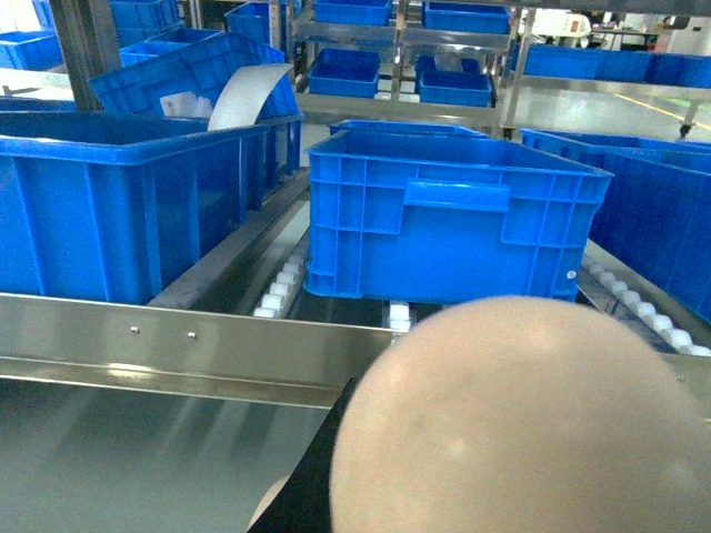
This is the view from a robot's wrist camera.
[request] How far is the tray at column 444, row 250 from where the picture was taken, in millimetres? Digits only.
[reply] 490
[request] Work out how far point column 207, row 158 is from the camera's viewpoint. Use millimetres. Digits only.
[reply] 560
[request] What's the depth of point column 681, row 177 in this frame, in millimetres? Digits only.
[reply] 579
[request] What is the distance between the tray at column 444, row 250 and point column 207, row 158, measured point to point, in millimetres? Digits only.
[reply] 319
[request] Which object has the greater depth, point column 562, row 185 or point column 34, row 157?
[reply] point column 562, row 185
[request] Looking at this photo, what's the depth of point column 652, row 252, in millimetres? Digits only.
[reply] 637
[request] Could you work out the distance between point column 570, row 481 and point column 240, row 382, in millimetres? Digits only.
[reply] 442
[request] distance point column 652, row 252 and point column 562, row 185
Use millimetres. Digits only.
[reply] 286
